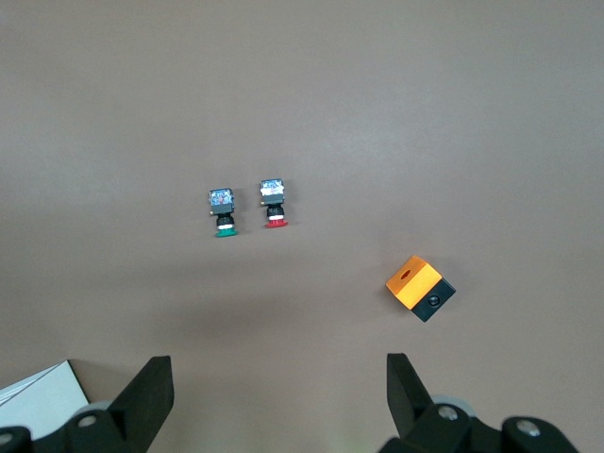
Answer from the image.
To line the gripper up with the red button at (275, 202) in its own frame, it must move 51 millimetres up.
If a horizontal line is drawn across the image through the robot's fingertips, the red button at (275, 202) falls above it.
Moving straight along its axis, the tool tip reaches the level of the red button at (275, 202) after 445 millimetres.
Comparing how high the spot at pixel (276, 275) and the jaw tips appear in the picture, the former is higher.
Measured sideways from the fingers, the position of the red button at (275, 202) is 33 millimetres left.
